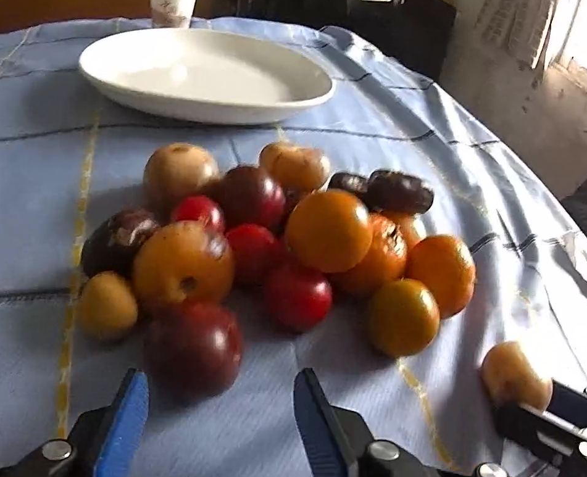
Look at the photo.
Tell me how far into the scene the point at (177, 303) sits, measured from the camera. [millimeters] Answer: 142 mm
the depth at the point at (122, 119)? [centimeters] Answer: 28 cm
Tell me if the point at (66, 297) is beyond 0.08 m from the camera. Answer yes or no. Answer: Yes
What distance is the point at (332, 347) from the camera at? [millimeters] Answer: 177 mm
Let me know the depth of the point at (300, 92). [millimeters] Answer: 389 mm
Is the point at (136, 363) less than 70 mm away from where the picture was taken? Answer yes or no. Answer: No
